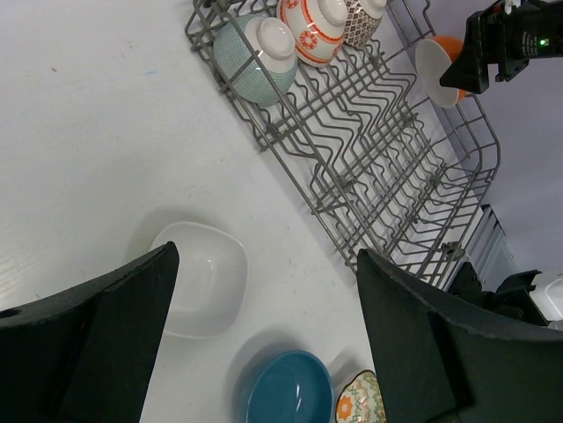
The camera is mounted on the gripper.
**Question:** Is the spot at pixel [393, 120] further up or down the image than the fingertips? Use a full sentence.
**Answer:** The spot at pixel [393, 120] is further up in the image.

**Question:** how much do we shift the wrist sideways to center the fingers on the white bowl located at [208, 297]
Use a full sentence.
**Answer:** To be in line with the white bowl located at [208, 297], the fingertips should slide 72 millimeters left.

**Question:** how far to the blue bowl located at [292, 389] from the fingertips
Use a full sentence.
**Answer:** Distance from the claw tips to the blue bowl located at [292, 389] is estimated at 317 millimeters.

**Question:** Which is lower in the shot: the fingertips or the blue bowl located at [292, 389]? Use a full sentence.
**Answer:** The blue bowl located at [292, 389] is lower in the shot.

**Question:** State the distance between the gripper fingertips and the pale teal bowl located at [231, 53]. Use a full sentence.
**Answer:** Measured at the fingertips, my distance to the pale teal bowl located at [231, 53] is 318 millimeters.

